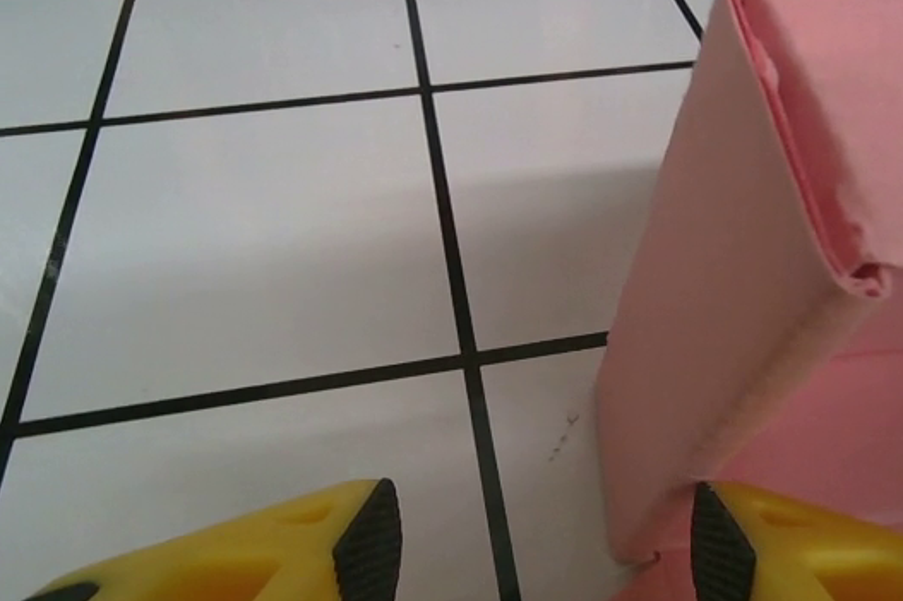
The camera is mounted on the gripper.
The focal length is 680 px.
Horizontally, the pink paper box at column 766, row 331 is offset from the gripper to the right.
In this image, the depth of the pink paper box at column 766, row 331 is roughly 6.9 cm.
